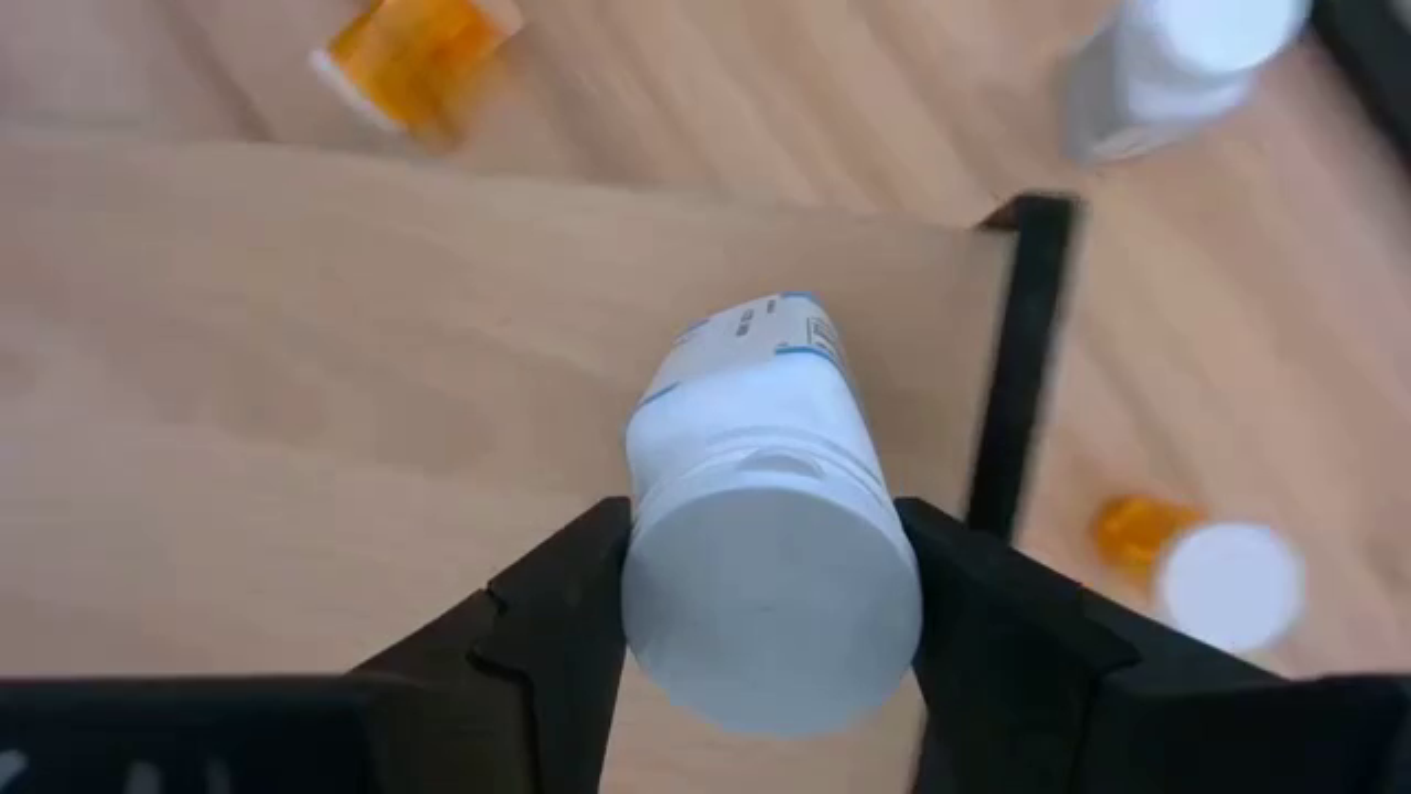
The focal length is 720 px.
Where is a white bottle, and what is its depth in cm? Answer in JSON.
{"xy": [772, 583], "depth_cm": 8.7}
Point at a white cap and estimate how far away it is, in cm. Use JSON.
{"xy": [1231, 565], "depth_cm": 24.1}
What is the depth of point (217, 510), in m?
0.203
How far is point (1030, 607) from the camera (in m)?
0.070
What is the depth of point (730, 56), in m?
0.314
